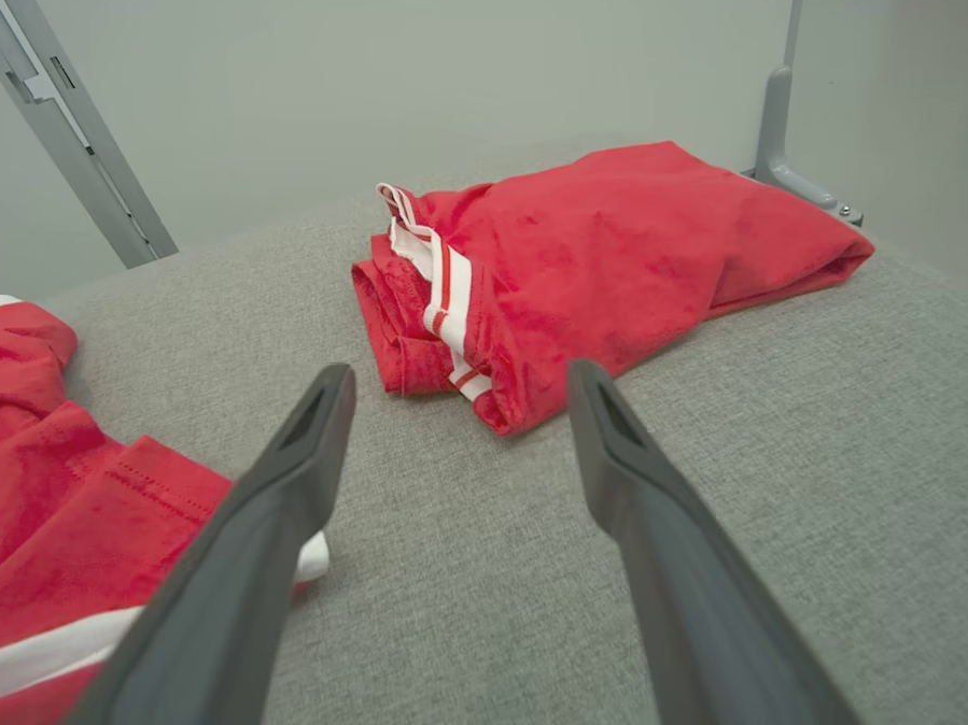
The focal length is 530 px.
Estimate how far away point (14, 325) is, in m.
0.281
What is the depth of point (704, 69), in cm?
79.4
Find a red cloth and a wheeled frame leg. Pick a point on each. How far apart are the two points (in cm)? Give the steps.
Red cloth: at (625, 244), depth ≈ 23.6 cm
Wheeled frame leg: at (768, 153), depth ≈ 91.9 cm
Offset across the image ≈ 56.7 cm
Depth offset = 91.9 - 23.6 = 68.3 cm
Total distance = √(offset across the image² + depth offset²) = √(56.7² + 68.3²) = 88.8 cm
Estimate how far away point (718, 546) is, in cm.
6.7
